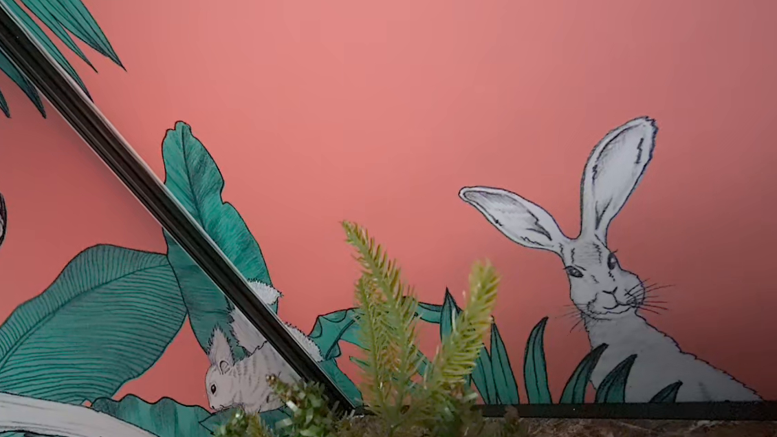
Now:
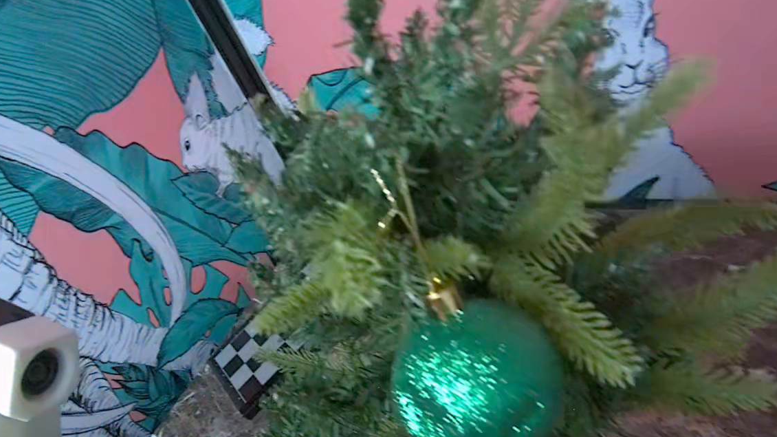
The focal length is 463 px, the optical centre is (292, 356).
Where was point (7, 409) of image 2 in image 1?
moved
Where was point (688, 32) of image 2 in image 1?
[652, 262]
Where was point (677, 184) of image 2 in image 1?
[705, 388]
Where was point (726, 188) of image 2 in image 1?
[763, 390]
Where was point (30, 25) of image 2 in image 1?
[75, 325]
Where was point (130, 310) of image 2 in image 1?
out of view
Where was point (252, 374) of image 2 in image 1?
out of view
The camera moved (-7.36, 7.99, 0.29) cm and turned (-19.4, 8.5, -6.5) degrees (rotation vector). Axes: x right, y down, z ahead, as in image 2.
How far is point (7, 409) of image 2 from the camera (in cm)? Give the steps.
In image 1: it moved, so can't triangulate
Depth by eye ≈ 16.0 cm
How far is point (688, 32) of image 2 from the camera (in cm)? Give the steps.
In image 1: (652, 262)
Lens distortion: small, but non-square pixels can throw off triangulation
Depth by eye ≈ 39.7 cm
